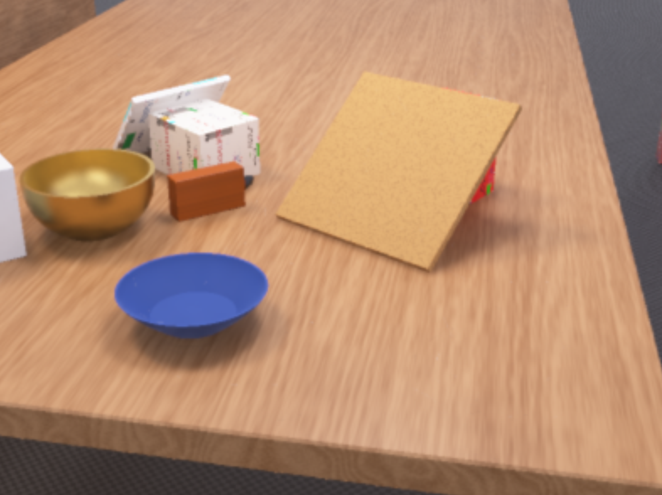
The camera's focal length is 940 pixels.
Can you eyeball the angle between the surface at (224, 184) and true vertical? 0 degrees.
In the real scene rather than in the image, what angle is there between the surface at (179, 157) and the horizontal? 90 degrees.
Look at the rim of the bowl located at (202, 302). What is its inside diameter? 5 inches.
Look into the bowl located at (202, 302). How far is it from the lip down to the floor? 1 inch.
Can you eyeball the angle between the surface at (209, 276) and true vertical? 48 degrees.
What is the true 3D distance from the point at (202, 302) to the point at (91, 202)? 6 inches.
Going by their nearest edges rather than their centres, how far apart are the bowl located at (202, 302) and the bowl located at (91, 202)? 4 inches.
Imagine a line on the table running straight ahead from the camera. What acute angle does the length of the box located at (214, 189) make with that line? 58 degrees.
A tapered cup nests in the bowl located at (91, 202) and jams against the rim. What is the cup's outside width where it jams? 5 inches.
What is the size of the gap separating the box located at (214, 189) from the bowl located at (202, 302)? 5 inches.
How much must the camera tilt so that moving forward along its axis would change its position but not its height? 26 degrees.
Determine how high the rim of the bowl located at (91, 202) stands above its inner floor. 2 inches.
